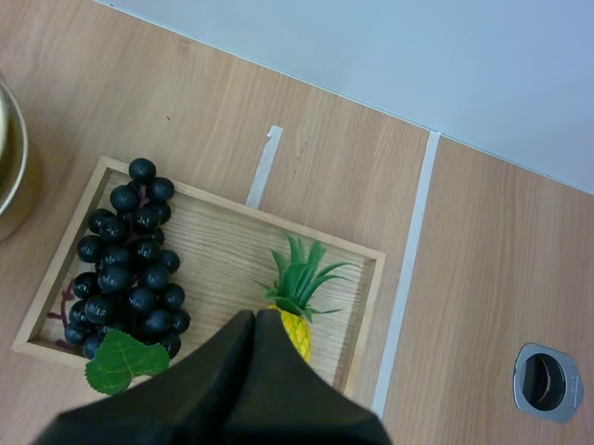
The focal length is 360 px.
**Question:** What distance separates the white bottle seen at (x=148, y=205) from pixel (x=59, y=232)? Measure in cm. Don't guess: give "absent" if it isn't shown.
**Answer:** absent

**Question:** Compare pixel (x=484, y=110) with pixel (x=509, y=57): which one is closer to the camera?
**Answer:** Pixel (x=509, y=57).

